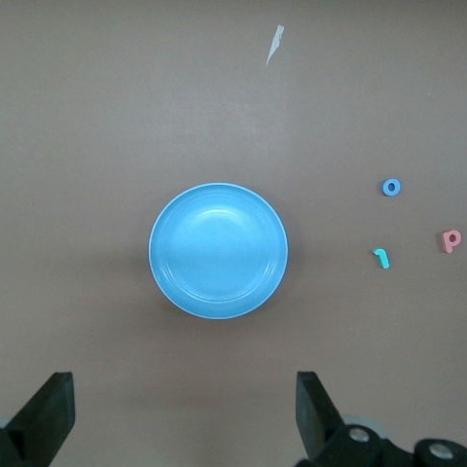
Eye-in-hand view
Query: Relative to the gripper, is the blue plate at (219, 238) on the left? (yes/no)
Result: No
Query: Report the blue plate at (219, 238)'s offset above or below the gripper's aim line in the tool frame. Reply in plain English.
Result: From the hand camera's perspective, the blue plate at (219, 238) is offset from the gripper centerline by 2.6 cm up.
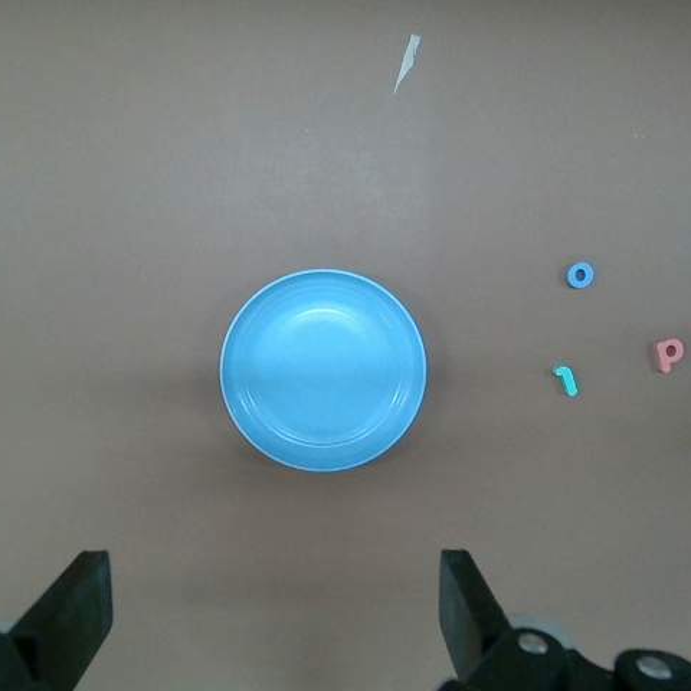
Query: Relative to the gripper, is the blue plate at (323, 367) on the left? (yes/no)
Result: No
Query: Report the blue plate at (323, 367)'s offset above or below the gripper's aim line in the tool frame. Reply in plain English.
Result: From the hand camera's perspective, the blue plate at (323, 367) is offset from the gripper centerline by 1.2 cm up.
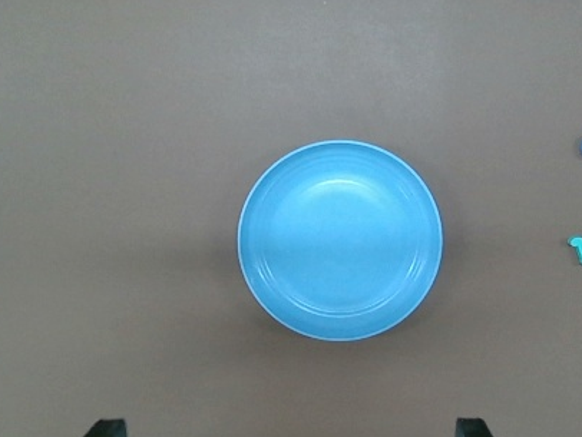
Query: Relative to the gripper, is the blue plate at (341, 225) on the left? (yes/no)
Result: No
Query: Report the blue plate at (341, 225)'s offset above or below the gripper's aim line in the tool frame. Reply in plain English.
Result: From the hand camera's perspective, the blue plate at (341, 225) is offset from the gripper centerline by 2.3 cm up.
